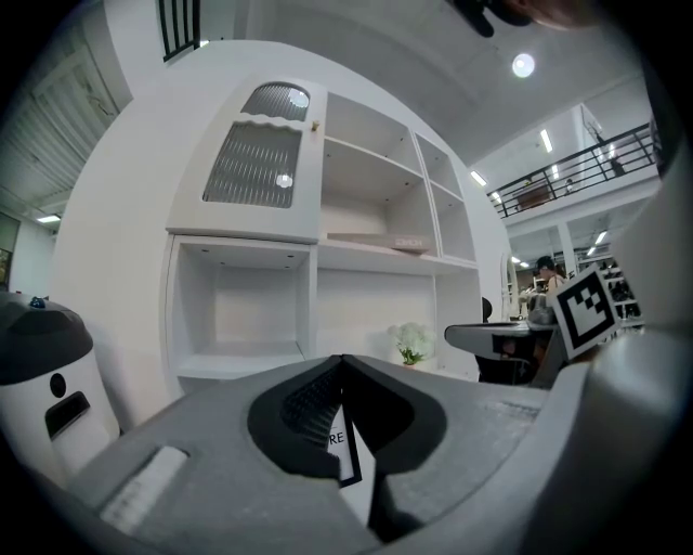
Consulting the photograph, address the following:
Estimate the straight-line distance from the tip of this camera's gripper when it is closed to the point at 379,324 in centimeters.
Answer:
57.6

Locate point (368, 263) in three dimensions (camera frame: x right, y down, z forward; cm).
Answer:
(8.1, -3.2, 51.8)

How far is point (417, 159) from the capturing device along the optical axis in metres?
0.547

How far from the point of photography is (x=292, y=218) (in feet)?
0.990

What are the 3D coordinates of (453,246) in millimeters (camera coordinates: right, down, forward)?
(529, -131, 695)

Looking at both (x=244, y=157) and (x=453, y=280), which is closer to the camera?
(x=244, y=157)

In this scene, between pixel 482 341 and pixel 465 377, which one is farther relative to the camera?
pixel 465 377

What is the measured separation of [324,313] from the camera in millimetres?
567

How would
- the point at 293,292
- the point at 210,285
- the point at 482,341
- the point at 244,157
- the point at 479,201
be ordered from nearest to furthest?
the point at 482,341 → the point at 244,157 → the point at 210,285 → the point at 293,292 → the point at 479,201

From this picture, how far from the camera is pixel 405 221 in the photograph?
61.7cm

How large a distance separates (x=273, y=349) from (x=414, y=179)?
2.410 feet

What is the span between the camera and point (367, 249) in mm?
377

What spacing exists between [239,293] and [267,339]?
0.567 ft

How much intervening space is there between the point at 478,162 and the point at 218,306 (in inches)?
234.44

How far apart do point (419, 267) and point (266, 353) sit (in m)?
0.555

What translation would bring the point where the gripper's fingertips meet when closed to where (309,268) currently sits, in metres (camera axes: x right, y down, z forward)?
(-0.076, -0.064, 0.210)

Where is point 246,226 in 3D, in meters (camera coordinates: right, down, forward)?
(-0.177, -0.087, 0.267)

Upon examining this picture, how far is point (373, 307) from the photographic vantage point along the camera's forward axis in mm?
646

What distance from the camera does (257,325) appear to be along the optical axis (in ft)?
1.538

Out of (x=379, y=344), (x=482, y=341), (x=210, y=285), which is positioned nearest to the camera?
(x=482, y=341)

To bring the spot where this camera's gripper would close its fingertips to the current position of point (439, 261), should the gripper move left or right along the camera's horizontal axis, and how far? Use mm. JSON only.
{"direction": "right", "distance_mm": 301}

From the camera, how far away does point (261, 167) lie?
0.966 feet

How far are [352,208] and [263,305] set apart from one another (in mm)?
506

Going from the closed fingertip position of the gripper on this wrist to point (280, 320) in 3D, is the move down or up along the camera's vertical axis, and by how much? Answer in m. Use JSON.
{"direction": "down", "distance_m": 0.098}

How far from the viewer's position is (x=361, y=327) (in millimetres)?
612

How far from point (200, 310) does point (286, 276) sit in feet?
0.892

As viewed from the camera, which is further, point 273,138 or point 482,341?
point 273,138
